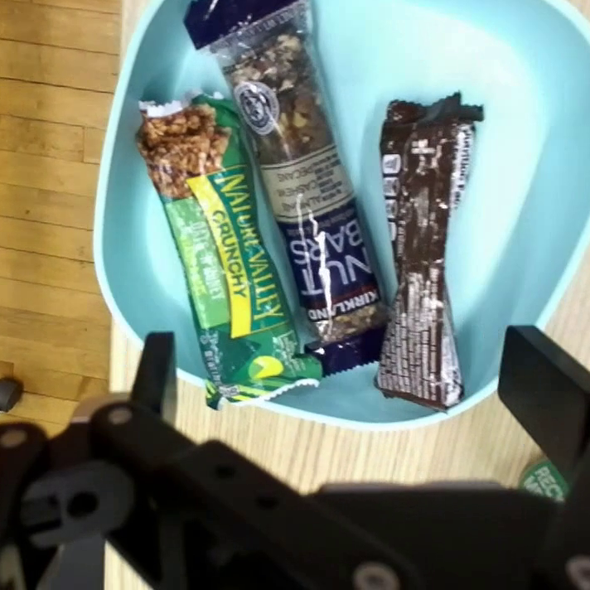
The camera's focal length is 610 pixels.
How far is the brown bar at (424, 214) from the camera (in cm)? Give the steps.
Physical span ≈ 11.8 cm
Edge pixels: (411, 401), (433, 102)
Span in pixels = sqrt((433 - 411)^2 + (401 - 102)^2) = 300 px
Distance from the camera = focal length * physical span / span in pixels = 610 * 11.8 / 300 = 24.0 cm
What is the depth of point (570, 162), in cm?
23.4
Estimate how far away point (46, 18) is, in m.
1.027
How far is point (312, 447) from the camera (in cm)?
31.0
